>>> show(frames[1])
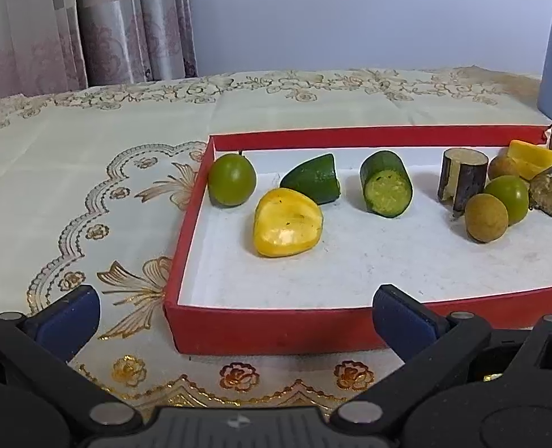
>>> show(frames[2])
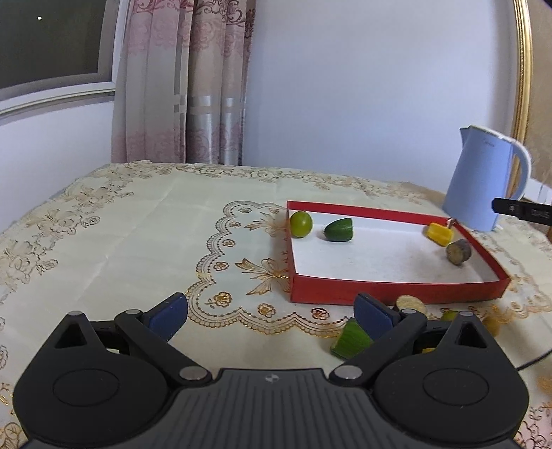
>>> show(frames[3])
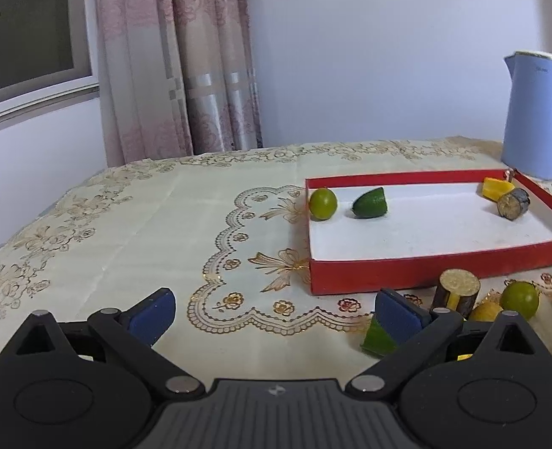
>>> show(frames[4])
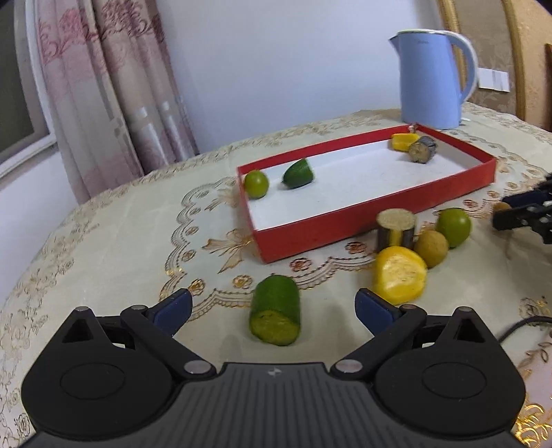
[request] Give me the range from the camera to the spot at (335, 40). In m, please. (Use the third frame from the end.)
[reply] 1.017
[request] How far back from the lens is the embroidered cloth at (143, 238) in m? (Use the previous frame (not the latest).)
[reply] 0.372
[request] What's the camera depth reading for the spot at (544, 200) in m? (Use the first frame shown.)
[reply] 0.271
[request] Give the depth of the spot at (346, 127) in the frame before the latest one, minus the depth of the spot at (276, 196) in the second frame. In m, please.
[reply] 0.753
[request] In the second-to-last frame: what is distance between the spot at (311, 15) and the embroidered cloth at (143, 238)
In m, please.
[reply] 1.151
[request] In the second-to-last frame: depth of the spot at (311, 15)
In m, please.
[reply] 1.072
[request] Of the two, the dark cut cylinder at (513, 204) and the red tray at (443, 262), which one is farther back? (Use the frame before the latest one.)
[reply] dark cut cylinder
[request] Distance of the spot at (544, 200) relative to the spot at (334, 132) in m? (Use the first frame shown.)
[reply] 0.174
